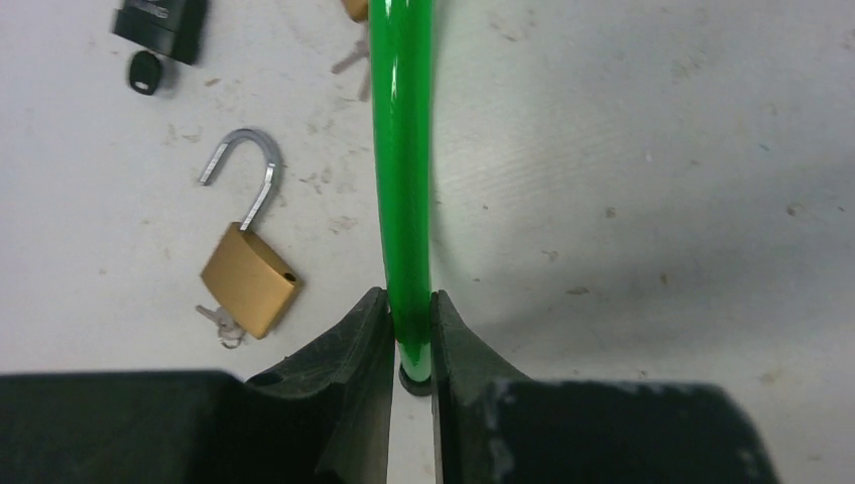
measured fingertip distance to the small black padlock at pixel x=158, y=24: 26.7 centimetres
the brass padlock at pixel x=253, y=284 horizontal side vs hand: left
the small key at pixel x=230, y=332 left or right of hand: left
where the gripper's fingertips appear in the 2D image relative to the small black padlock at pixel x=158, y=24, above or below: below
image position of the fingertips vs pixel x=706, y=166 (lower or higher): lower
